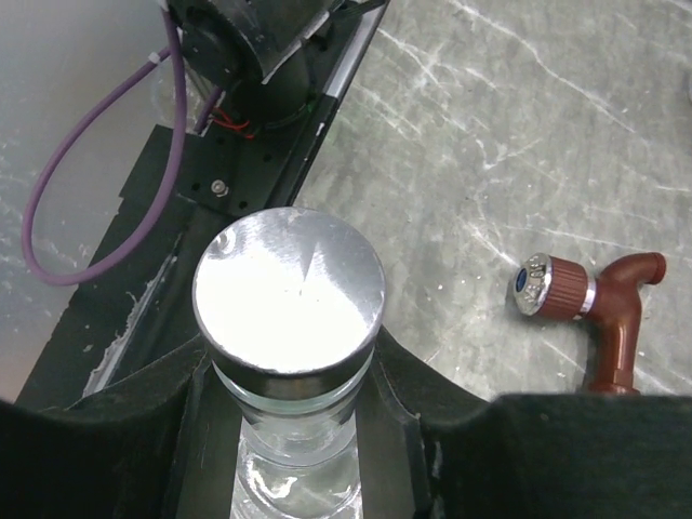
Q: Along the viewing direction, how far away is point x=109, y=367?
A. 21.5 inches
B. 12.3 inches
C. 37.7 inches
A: B. 12.3 inches
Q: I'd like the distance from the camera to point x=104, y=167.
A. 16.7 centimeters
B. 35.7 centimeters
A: B. 35.7 centimeters
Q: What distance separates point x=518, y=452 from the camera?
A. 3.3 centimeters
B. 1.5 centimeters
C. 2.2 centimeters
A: A. 3.3 centimeters
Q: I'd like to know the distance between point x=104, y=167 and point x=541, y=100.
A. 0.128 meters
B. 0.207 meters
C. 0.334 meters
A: C. 0.334 meters
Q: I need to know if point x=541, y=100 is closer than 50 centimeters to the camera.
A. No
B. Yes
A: B. Yes
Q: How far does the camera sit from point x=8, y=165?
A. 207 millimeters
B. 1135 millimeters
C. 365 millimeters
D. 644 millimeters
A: C. 365 millimeters
